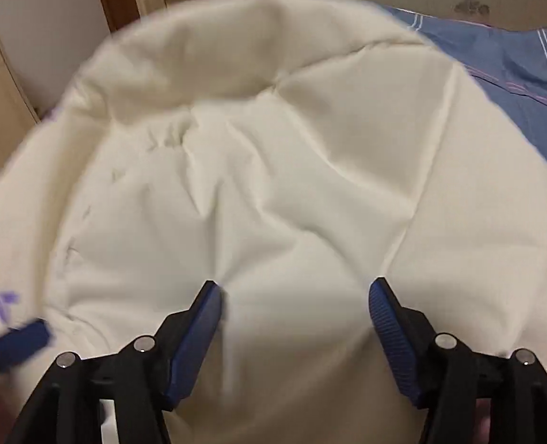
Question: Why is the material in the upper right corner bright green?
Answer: It is not green; it is blue.

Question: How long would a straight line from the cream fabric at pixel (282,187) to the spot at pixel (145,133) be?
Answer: The spot at pixel (145,133) lies at a distance from the cream fabric at pixel (282,187) of about 88 millimetres.

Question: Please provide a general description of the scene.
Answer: A large piece of pale, creased fabric fills most of the view, with a few purple marks visible towards the left. Two dark gripper fingers with visible screws extend from the lower edge of the photo. Blue material with stitched lines appears in the upper right, and a brown surface is visible in the upper left.

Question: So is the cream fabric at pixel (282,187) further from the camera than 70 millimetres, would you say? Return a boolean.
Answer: true

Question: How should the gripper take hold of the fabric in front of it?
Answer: It should pinch a raised fold gently between its fingertips and lift slowly so that the material does not slip or snag.

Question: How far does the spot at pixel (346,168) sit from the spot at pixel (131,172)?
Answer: The distance from the spot at pixel (131,172) to the spot at pixel (346,168) is 112 millimetres.

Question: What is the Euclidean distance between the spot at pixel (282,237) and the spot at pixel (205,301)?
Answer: Between the spot at pixel (282,237) and the spot at pixel (205,301), the distance is 44 millimetres.

